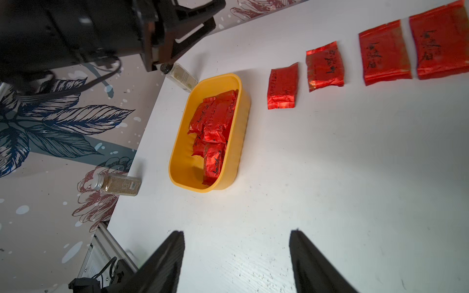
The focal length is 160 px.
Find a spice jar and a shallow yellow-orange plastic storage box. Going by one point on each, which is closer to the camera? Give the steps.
Spice jar: pixel (118, 184), depth ≈ 48.1 cm
Shallow yellow-orange plastic storage box: pixel (186, 166), depth ≈ 38.6 cm
Compare the depths: 38.6 < 48.1
Closer to the camera: shallow yellow-orange plastic storage box
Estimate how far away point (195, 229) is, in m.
0.368
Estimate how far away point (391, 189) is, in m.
0.219
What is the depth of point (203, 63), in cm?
54.2
